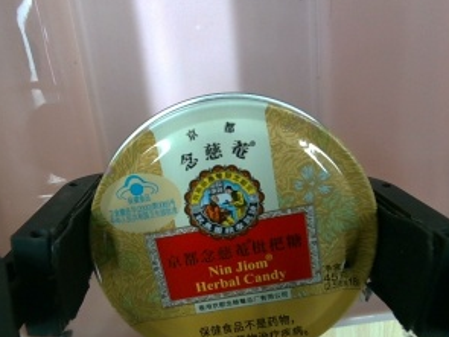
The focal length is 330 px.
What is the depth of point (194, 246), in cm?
7.2
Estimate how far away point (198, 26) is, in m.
0.194
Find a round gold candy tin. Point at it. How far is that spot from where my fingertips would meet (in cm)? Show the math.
Where the fingertips would meet: at (220, 191), depth ≈ 11.2 cm
Round gold candy tin: at (233, 227), depth ≈ 7.1 cm
Ahead = object depth − fingertip depth = 7.1 − 11.2 = -4.1 cm
Right of the fingertips ≈ 0.0 cm
Down from the fingertips ≈ 0.5 cm
Distance = √(ahead² + right² + down²) = √((-4.1)² + 0.0² + 0.5²) = 4.1 cm
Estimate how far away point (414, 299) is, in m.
0.063
